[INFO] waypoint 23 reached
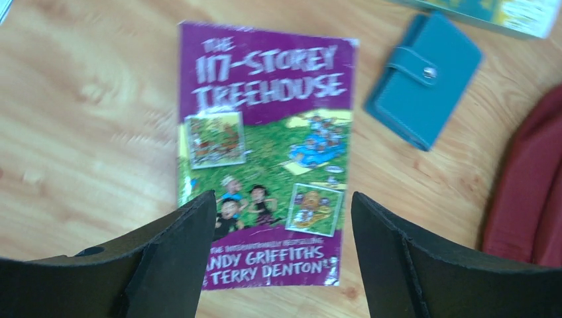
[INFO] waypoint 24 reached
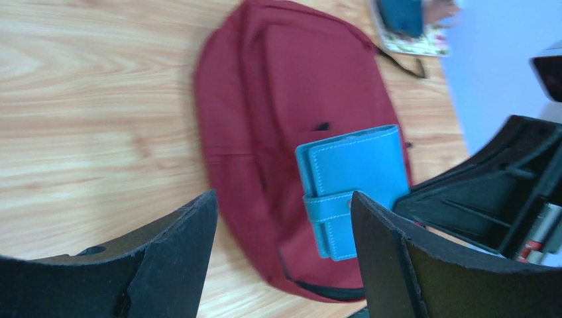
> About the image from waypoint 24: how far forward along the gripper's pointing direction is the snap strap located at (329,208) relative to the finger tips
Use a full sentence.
Along the gripper's pointing direction, the snap strap located at (329,208) lies ahead of the fingertips by 3.2 centimetres.
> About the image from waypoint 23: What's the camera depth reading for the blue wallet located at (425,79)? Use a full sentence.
Measured from the camera, the blue wallet located at (425,79) is 24.8 centimetres away.
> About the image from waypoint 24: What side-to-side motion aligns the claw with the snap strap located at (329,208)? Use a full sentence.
The lateral shift required before the jaws line up with the snap strap located at (329,208) is 3.5 centimetres to the right.
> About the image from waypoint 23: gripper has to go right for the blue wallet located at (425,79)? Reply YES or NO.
YES.
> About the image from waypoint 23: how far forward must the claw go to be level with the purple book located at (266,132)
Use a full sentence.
Along where the gripper points, the separation between its tips and the purple book located at (266,132) is 7.1 centimetres.
